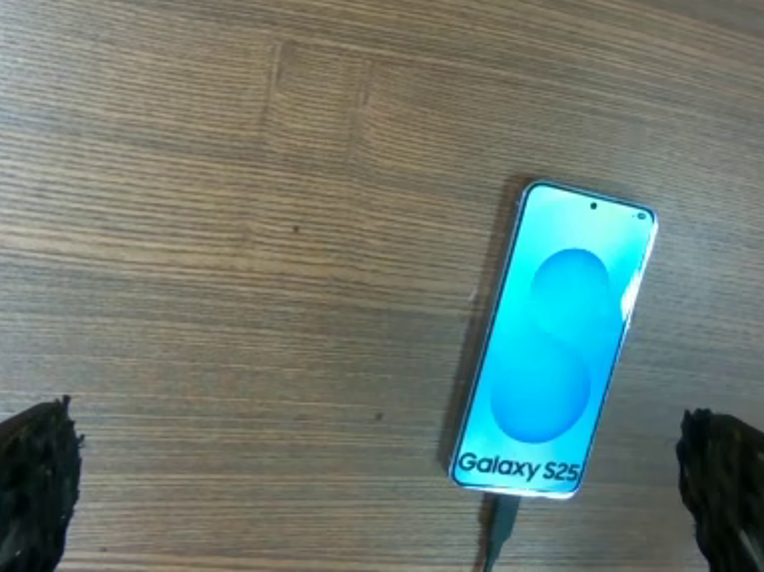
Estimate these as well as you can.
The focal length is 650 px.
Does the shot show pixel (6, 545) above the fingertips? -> No.
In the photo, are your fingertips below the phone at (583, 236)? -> Yes.
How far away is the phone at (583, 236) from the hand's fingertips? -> Roughly 0.219 m.
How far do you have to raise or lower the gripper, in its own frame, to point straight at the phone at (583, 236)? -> Down 0.066 m.
